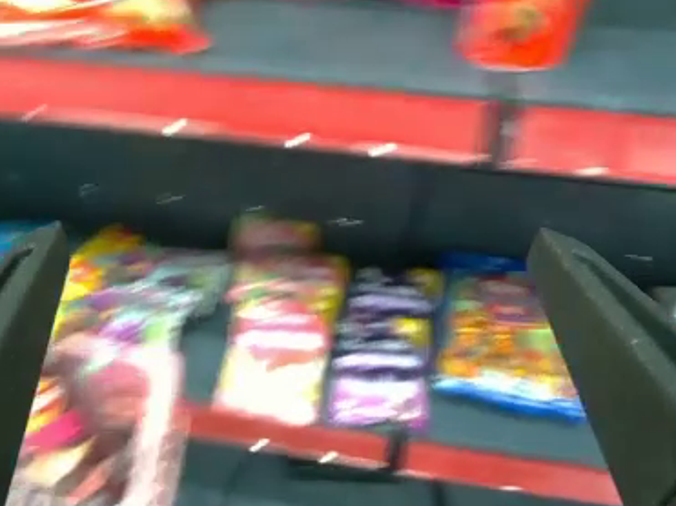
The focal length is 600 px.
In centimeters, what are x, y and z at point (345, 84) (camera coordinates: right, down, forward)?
(0.4, -11.5, 41.8)

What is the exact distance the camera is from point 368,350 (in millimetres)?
755

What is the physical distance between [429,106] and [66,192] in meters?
0.646

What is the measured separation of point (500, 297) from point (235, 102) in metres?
0.510

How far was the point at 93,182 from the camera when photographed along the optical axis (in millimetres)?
849

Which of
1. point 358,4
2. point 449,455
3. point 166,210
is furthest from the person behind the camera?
point 166,210

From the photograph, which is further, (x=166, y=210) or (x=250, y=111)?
(x=166, y=210)

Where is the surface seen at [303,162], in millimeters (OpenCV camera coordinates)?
(-48, -119, 807)

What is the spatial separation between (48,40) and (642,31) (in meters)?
0.468

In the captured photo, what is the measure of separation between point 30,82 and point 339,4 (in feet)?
0.888

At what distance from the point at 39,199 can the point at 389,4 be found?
61.5 centimetres

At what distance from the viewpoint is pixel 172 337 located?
2.381 feet

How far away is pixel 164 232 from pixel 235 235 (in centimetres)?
11.3

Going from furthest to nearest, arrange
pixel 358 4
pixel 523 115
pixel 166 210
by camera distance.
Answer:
pixel 166 210, pixel 358 4, pixel 523 115

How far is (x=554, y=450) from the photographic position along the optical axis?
696 millimetres

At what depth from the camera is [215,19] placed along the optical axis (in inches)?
19.58

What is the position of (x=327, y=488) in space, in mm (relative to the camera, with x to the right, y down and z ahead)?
(-20, 414, 1036)

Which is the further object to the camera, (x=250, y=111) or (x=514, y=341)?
(x=514, y=341)

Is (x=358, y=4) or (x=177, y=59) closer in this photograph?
(x=177, y=59)

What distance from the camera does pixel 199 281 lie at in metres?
0.820

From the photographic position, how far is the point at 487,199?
83.6 centimetres

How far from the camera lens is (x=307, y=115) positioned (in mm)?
422

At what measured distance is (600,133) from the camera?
411 mm
